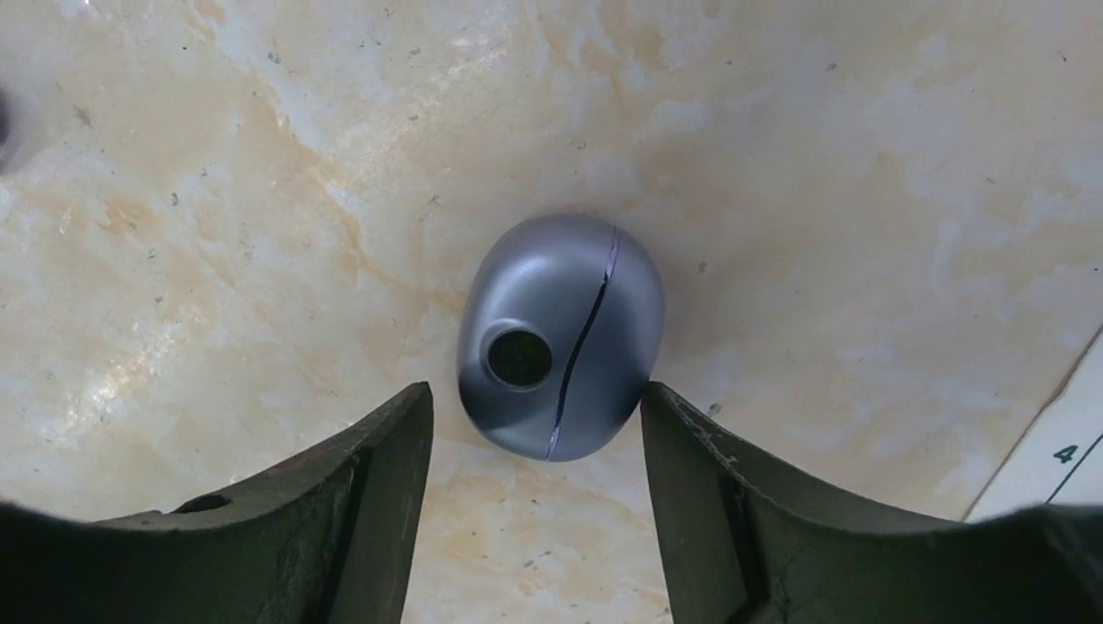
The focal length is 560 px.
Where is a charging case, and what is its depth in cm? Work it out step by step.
Location: (562, 336)
Endpoints: (523, 455), (596, 217)
Apparent size = sqrt((596 - 523)^2 + (455 - 217)^2) = 249 px
Physical size: about 6.2 cm
Distance from the camera = focal length * physical size / apparent size = 560 * 6.2 / 249 = 13.9 cm
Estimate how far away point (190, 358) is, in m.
0.164
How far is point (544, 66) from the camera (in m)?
0.130
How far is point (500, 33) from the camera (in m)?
0.127
